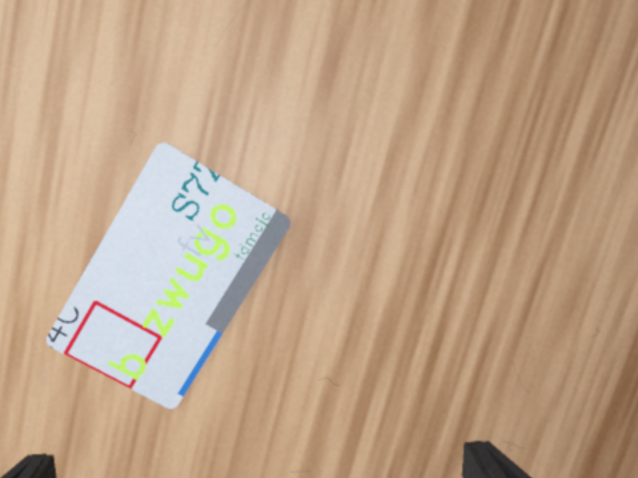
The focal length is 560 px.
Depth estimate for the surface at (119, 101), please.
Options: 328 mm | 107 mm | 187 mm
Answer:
187 mm
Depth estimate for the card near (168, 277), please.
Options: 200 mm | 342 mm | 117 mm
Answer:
200 mm
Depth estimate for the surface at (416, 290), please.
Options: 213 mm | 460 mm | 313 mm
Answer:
213 mm
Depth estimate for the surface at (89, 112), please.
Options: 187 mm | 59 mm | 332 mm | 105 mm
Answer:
187 mm
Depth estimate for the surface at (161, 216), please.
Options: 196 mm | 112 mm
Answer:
196 mm
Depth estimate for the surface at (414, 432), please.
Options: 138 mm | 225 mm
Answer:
225 mm
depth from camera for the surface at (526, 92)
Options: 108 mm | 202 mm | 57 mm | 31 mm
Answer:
202 mm
